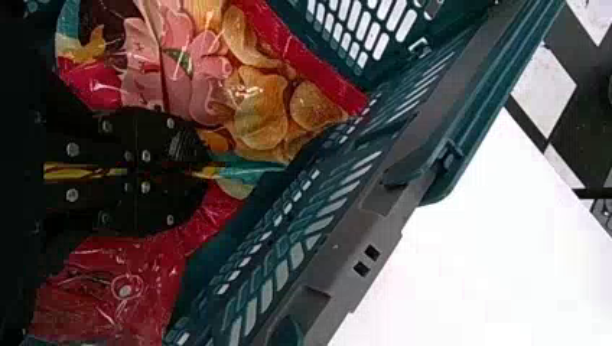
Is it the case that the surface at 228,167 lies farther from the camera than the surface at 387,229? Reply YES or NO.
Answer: YES
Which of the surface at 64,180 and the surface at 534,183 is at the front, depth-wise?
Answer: the surface at 64,180
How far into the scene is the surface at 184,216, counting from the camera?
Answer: 203 mm
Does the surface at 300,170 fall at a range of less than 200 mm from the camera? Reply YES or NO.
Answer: NO
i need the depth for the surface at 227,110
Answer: 216 mm
